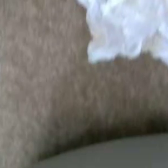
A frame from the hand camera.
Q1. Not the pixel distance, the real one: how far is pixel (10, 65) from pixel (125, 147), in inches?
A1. About 4.8 inches

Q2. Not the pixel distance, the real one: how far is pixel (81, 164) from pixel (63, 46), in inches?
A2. About 2.9 inches

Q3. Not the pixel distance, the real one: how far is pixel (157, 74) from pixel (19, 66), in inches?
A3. About 4.9 inches

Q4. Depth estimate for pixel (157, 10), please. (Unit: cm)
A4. About 16.8 centimetres

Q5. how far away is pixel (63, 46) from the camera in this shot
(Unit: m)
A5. About 0.228 metres

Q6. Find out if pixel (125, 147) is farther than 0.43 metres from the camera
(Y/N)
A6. N

